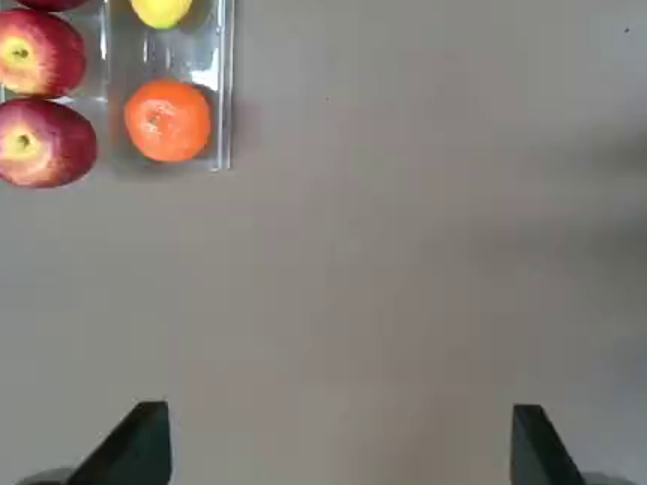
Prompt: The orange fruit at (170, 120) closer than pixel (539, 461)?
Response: No.

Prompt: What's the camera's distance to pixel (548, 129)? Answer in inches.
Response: Approx. 22 inches.

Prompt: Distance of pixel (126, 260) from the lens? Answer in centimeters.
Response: Approx. 64 centimeters.

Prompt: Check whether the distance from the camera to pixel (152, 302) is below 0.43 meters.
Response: No.

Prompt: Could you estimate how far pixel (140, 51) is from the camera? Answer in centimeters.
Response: Approx. 57 centimeters.

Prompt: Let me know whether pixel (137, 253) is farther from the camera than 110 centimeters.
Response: No.

